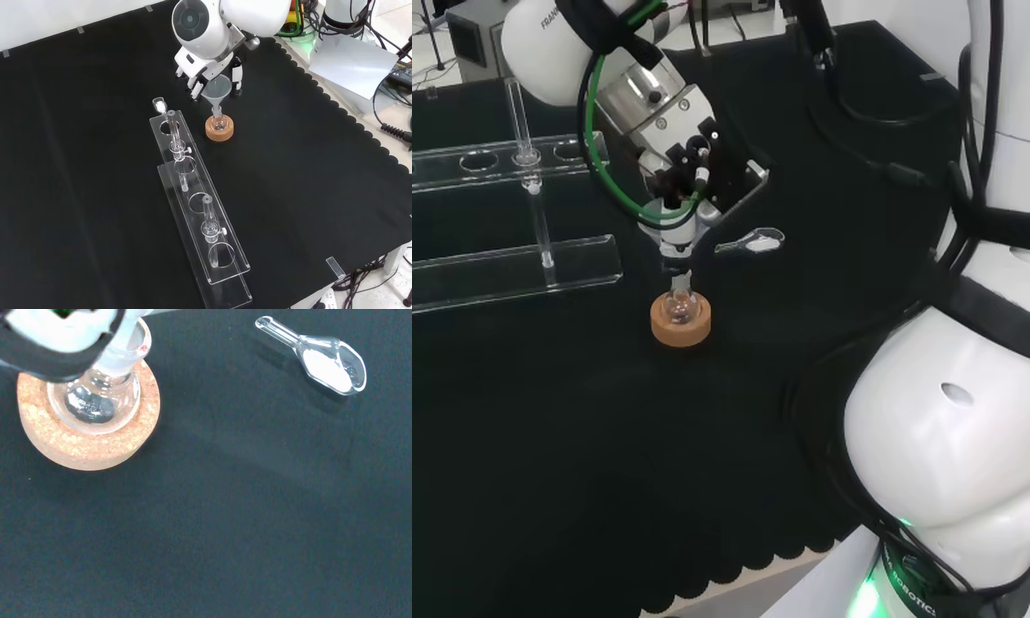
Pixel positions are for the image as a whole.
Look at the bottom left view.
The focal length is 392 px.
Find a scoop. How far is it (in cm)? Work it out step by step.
Pixel: (319, 355)
Opposite edges: (255, 322), (365, 381)
Span in the image = √((365 − 255)² + (381 − 322)²) = 125 px
Real span ≈ 10.7 cm
Depth = focal length × real span / span in the image = 392 × 10.7 / 125 = 33.6 cm
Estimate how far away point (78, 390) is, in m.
0.21
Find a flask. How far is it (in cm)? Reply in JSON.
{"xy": [96, 403], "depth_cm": 21.5}
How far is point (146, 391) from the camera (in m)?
0.24
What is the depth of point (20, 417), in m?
0.23
